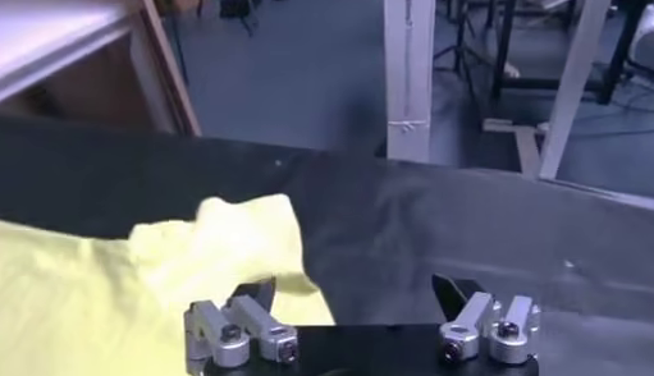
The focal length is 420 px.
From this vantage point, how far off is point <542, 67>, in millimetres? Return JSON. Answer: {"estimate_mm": 2301}
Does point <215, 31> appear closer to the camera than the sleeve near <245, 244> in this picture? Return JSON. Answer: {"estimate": false}
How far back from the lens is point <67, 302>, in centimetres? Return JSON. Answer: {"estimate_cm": 33.8}
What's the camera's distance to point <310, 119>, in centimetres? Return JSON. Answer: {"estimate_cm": 210.4}
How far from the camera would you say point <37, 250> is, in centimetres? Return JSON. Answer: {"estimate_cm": 38.7}
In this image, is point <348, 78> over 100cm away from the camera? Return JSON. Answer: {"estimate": true}
